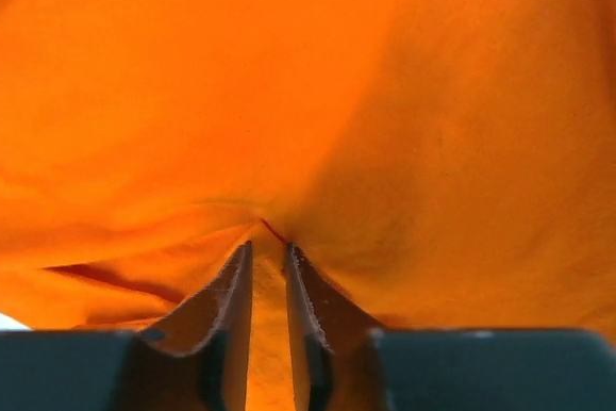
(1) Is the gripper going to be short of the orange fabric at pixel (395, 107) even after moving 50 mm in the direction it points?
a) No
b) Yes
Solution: a)
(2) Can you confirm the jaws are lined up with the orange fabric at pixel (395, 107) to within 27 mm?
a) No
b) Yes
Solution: a)
